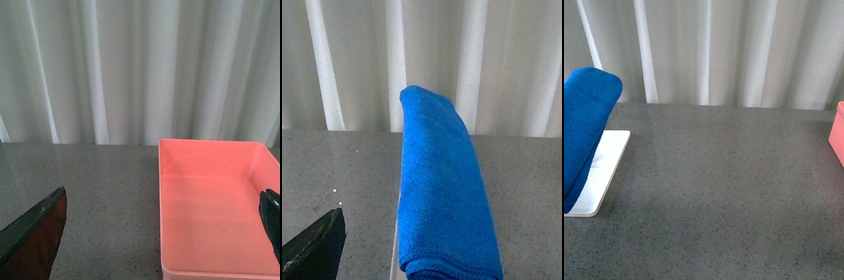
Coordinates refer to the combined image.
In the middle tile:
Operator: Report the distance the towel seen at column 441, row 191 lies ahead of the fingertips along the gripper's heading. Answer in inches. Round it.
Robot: Estimated 8 in.
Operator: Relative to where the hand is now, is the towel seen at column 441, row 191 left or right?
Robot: From what I can see, left.
